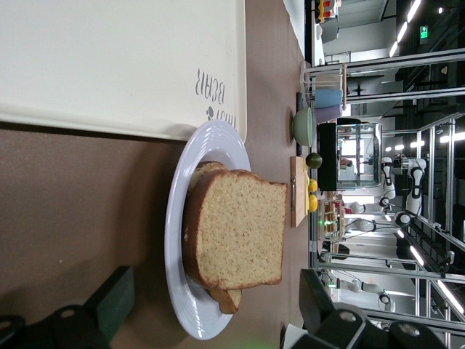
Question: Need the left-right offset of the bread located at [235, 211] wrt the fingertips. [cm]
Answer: Right 1.0 cm.

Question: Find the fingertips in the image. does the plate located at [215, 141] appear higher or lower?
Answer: Higher.

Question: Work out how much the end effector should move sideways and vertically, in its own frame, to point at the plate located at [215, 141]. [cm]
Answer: Left 1.0 cm / up 8.8 cm.

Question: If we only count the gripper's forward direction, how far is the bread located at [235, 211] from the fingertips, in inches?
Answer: 3.9 in.

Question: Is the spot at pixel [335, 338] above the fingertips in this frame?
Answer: No.

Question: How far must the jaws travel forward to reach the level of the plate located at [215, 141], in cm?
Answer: 13.4 cm.

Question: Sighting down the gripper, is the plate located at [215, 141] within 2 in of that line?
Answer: No.

